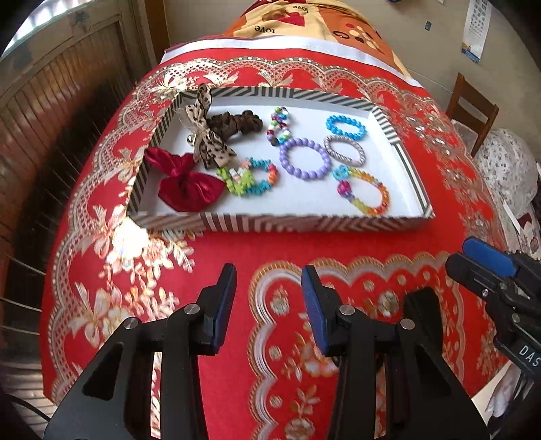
Question: Let me know how far beyond the red satin bow located at (184,184) the brown scrunchie located at (238,123) sits along the viewing direction. I need it in centimetres.
Answer: 4.5

Question: Let me know how far beyond the shallow striped-rim tray located at (304,223) the leopard-print ribbon bow located at (208,142) sits along the viewing direction. I need it in centimetres.
Answer: 4.6

Question: Let me know how far beyond the point at (200,349) the point at (322,155) sits along the viewing direction. I need it in centimetres.
Answer: 18.8

Question: Let me know how far beyond the point at (383,296) the point at (436,227) sits along the viewing direction. I need it in centimetres.
Answer: 4.2

Question: Let me know how far beyond the point at (288,311) the point at (276,235) sits along the viewing direction. I need it in centimetres.
Answer: 3.2

Question: Along the viewing direction, how far away is the point at (331,163), in centimetres?
Answer: 25.1

Question: Measure how far the point at (322,155) and the brown scrunchie located at (238,123) are from each other. I need it in centimetres.
Answer: 11.4

Question: Please determine how far apart the red satin bow located at (184,184) and the point at (331,163) are. I need it in centimetres.
Answer: 17.8

